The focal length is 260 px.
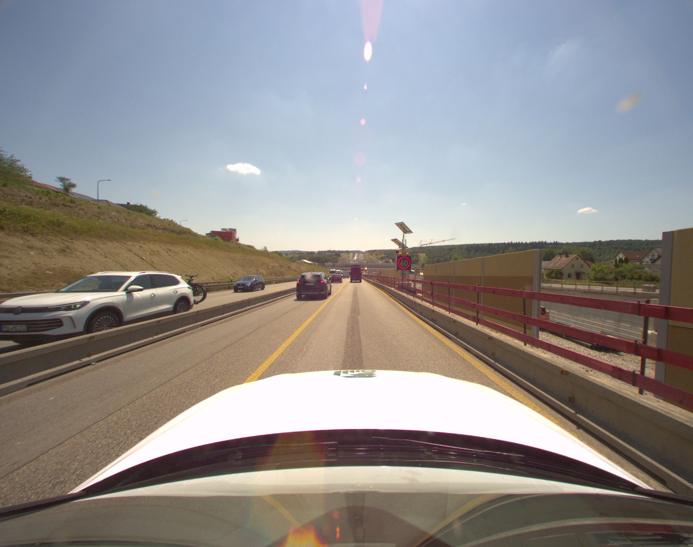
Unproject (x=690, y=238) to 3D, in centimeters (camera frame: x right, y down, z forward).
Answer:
(844, -82, 645)

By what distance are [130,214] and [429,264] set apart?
4786cm

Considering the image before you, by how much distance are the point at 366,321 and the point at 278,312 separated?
159 inches

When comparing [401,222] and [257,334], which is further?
[401,222]

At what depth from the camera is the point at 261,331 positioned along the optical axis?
22.4ft

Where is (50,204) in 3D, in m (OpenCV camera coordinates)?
(-35.33, -7.80, 30.47)

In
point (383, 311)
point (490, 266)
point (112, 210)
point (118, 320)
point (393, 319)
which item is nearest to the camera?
point (118, 320)

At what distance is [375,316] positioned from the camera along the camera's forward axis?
9125 mm

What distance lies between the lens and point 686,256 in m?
6.51

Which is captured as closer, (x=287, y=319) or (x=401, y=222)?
(x=287, y=319)

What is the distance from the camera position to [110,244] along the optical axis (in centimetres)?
2358

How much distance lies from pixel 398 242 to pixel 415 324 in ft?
65.3

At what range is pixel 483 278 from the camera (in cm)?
1696

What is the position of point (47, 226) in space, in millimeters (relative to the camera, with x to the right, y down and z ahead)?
(-22926, -3390, 19575)

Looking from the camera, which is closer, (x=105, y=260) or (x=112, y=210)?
(x=105, y=260)

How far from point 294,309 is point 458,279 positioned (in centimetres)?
1508

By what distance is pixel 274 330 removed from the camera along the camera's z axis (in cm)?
700

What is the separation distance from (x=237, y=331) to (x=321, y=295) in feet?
27.8

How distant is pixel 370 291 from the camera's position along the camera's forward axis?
21427mm

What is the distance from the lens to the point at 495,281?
15.5 m

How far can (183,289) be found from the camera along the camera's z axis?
881 centimetres

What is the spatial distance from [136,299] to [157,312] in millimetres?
863

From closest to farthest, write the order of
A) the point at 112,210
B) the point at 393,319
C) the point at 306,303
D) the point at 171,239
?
the point at 393,319, the point at 306,303, the point at 171,239, the point at 112,210
